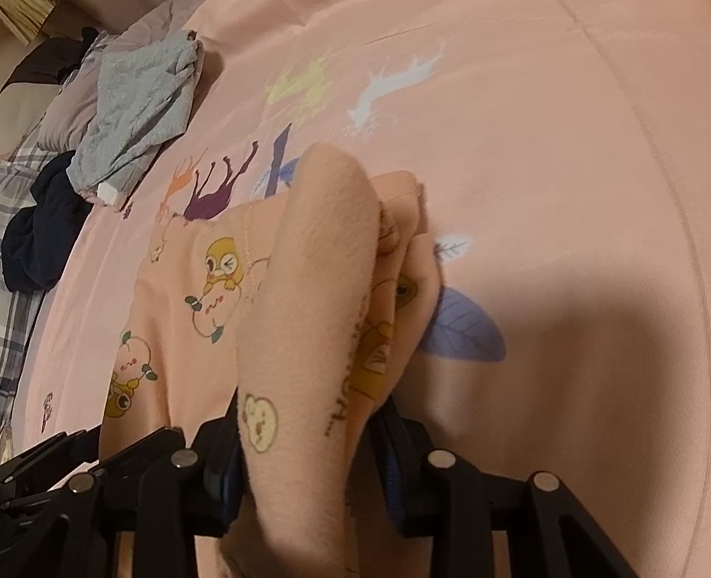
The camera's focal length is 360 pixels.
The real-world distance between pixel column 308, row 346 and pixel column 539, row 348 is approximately 7.4cm.
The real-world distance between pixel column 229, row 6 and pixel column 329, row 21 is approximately 15.9cm.
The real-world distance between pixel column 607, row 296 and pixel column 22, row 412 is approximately 76.6cm.
